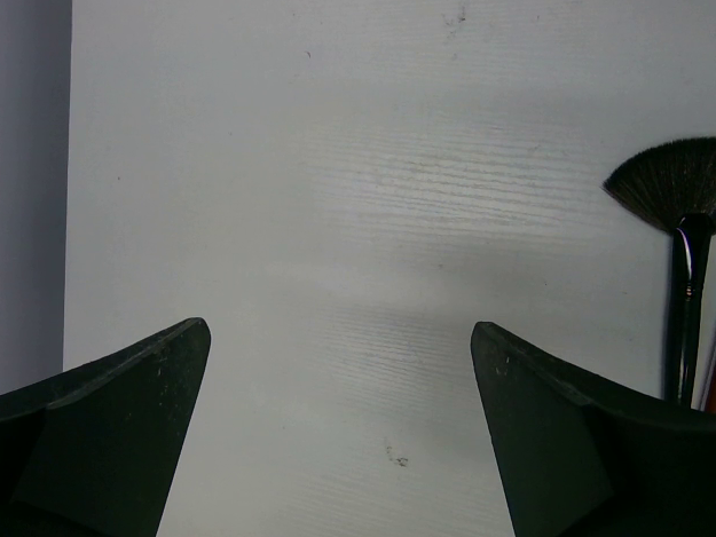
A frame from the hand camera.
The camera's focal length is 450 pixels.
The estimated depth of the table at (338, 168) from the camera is 0.284 meters.
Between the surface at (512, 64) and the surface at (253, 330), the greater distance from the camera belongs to the surface at (253, 330).
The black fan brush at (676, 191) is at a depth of 0.230 meters.
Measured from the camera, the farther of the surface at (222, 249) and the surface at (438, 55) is the surface at (222, 249).
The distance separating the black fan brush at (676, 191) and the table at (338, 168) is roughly 0.186 meters.
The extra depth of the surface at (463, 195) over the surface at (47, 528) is 0.190 meters.
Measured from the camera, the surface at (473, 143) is 0.261 meters away.
